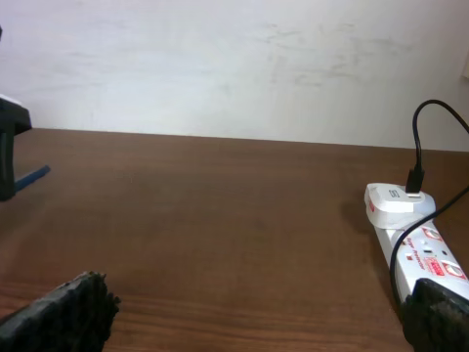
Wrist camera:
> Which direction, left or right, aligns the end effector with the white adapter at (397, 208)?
right
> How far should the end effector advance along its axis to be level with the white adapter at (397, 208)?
22.7 centimeters
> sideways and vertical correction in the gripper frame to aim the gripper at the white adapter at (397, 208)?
14.7 centimeters to the right, 10.5 centimeters down
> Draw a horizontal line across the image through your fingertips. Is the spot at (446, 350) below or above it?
below
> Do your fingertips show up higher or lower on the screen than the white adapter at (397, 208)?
lower
